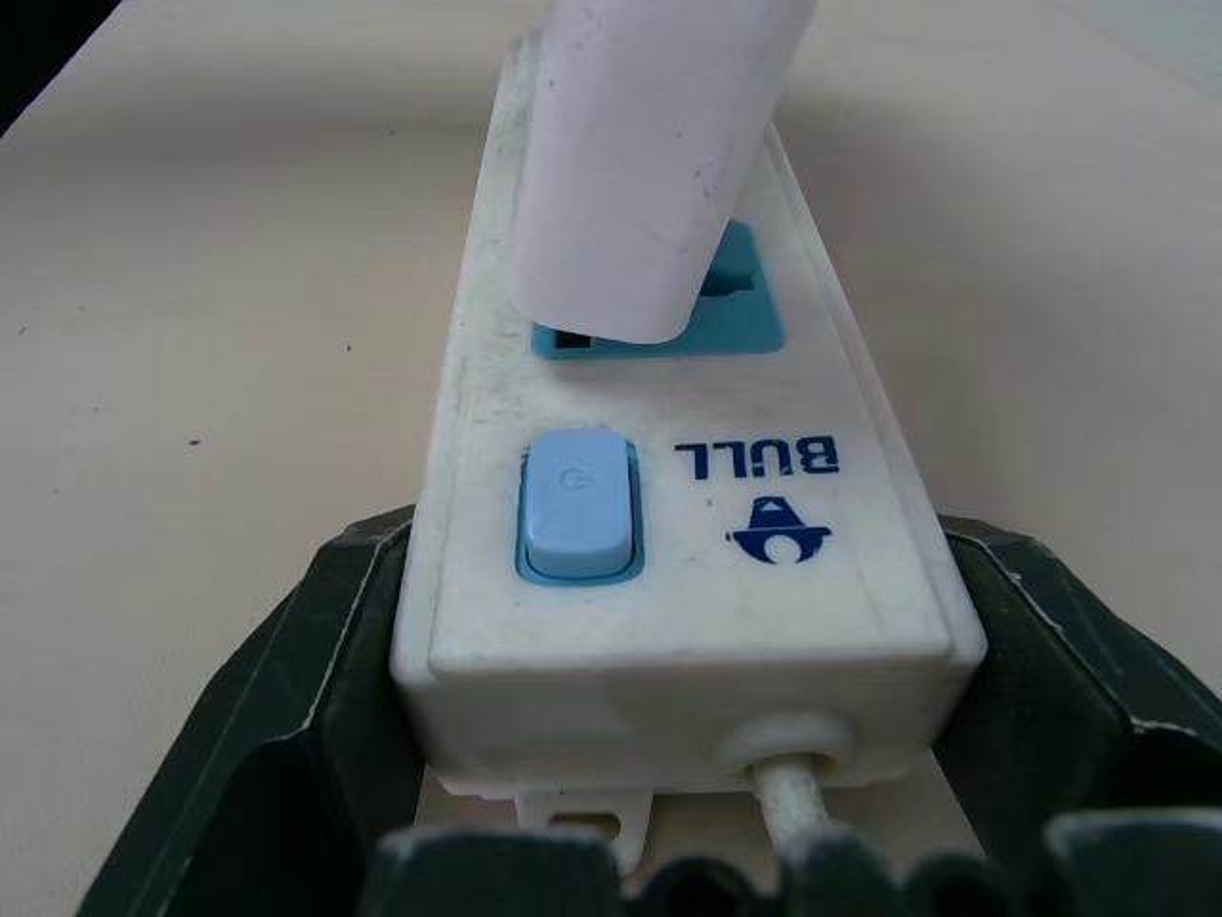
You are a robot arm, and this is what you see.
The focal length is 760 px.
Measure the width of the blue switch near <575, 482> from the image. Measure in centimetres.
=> 1.1 cm
